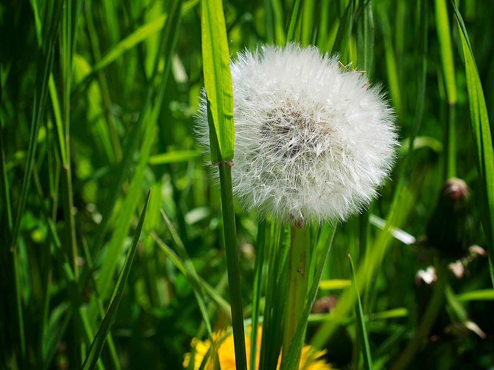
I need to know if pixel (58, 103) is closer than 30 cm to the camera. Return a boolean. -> true
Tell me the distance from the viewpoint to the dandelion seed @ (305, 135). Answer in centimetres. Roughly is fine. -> 14
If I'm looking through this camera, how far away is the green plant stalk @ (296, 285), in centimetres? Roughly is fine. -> 14
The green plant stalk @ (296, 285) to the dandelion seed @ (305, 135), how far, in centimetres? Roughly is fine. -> 4
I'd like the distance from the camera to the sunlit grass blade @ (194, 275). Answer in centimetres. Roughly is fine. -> 15
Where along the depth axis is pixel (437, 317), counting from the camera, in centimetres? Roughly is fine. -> 20
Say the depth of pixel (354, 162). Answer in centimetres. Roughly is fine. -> 14
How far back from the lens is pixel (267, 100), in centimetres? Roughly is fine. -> 14
